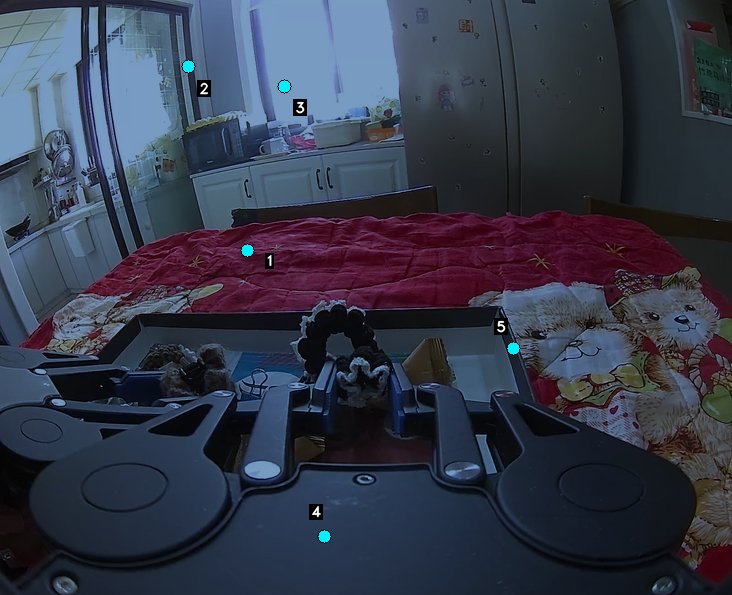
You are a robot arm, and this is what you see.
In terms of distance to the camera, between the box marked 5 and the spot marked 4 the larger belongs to the box marked 5.
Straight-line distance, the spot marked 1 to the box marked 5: 40.4 cm.
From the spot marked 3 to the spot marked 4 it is 242.8 cm.
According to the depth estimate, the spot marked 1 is 48.3 cm from the camera.
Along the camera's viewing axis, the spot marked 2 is 179.2 cm out.
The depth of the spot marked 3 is 195.9 cm.
